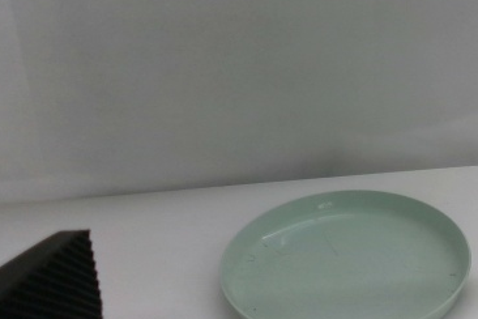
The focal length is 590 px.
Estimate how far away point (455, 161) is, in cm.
64.2
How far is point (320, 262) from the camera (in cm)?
45.9
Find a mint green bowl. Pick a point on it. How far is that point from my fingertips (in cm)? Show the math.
Where the fingertips would meet: pixel (349, 273), depth: about 11.9 cm
Mint green bowl: pixel (345, 267), depth: about 45.1 cm
Forward = object depth - fingertip depth = 45.1 - 11.9 = 33.2 cm
Right of the fingertips: about 1.8 cm
Down from the fingertips: about 8.5 cm
Total distance = sqrt(forward^2 + right^2 + down^2) = sqrt(33.2^2 + 1.8^2 + 8.5^2) = 34.3 cm
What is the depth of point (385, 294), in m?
0.42
